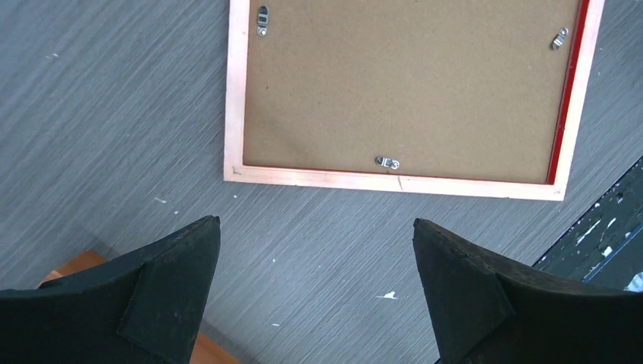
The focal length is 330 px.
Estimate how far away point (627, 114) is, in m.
0.34
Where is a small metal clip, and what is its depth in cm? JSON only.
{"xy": [559, 39], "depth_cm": 31.5}
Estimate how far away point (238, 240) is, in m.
0.31
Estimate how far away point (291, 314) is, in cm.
33.4
